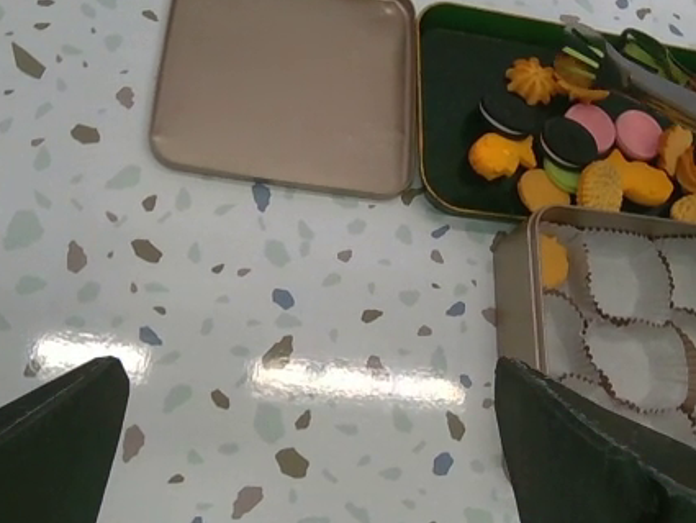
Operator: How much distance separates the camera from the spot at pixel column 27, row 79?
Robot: 424mm.
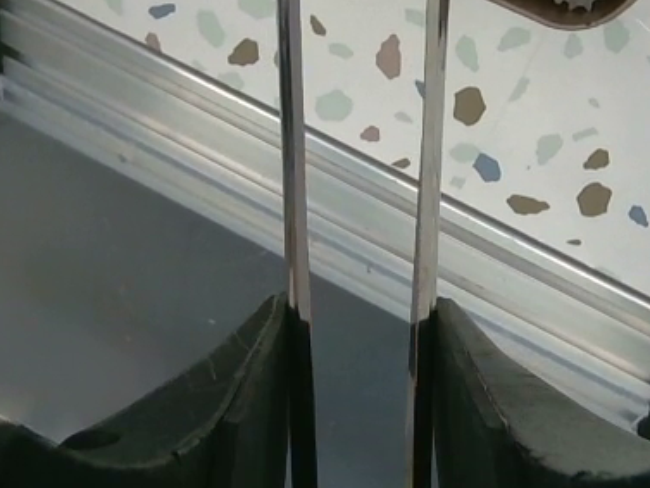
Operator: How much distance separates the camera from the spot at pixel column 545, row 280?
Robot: 335mm.
